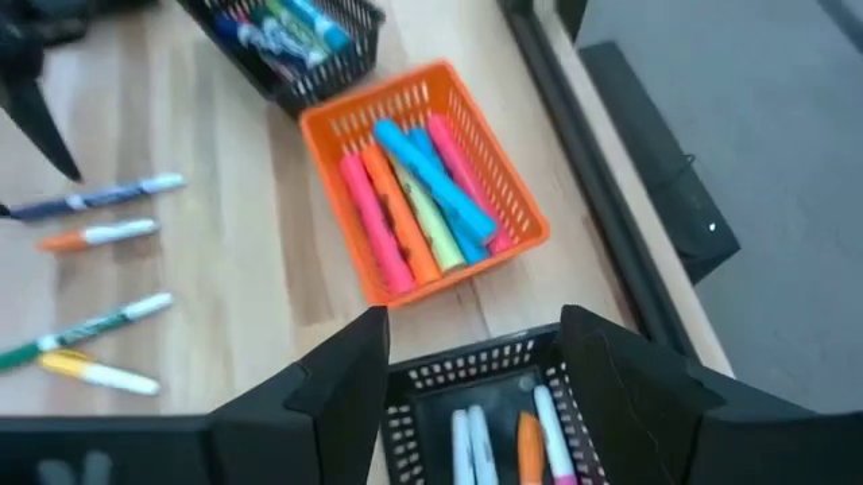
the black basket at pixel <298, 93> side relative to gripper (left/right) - Left
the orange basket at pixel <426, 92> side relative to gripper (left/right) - Left
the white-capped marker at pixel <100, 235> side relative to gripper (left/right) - Left
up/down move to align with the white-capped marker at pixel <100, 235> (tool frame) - Down 5 centimeters
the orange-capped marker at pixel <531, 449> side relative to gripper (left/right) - Right
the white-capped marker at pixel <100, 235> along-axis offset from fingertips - 21 centimeters
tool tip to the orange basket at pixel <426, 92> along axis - 24 centimeters
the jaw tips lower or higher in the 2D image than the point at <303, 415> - Higher
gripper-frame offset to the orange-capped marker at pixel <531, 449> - Right 5 centimeters / down 14 centimeters / forward 10 centimeters
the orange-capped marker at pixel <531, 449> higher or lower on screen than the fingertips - Lower
